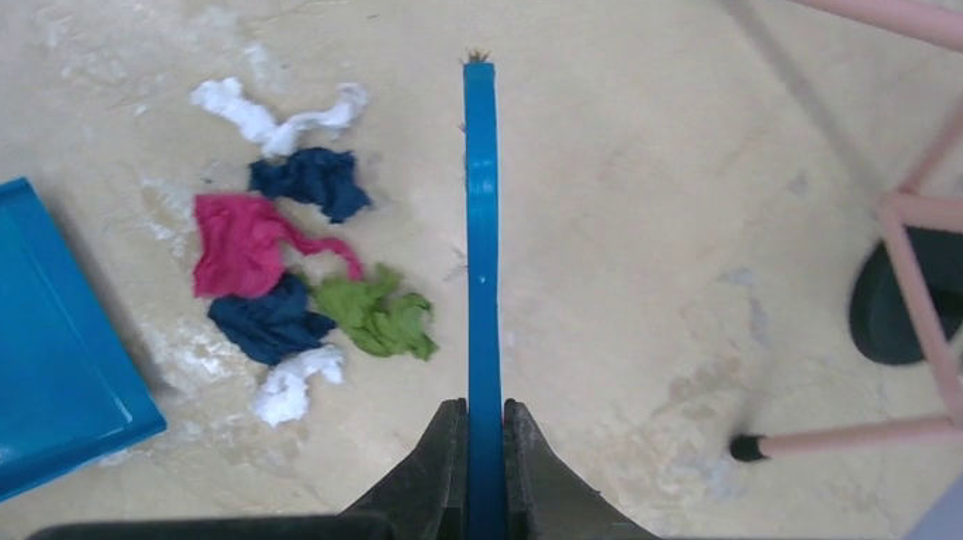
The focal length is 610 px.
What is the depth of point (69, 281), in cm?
28.4
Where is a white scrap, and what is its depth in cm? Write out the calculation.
Pixel: (280, 401)
Edges: (259, 417), (337, 348)
Apparent span = √((337 - 259)² + (417 - 348)²) = 104 px
Real span ≈ 5.5 cm
Depth = focal length · real span / apparent span = 610 · 5.5 / 104 = 32.3 cm
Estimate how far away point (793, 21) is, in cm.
35.8
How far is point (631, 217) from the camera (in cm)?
36.5
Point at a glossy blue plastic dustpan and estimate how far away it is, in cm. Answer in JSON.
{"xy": [14, 383], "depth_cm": 28.9}
